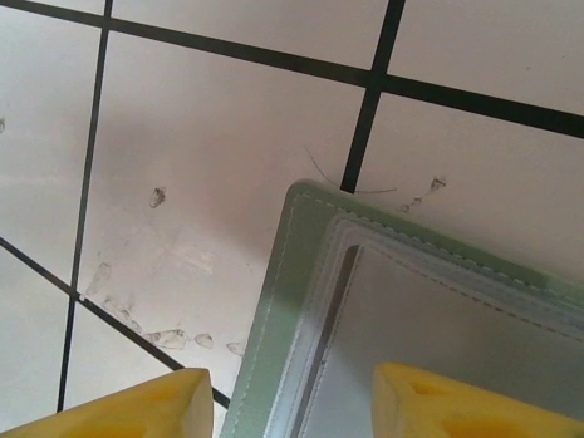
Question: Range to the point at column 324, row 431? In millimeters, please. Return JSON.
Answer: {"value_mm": 127}

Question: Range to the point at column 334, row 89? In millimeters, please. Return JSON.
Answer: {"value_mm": 118}

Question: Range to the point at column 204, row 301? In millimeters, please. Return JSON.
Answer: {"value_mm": 150}

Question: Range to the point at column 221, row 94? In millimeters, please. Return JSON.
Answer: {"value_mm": 137}

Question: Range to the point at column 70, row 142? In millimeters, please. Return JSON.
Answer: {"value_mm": 178}

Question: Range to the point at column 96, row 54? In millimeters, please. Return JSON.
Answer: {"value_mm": 165}

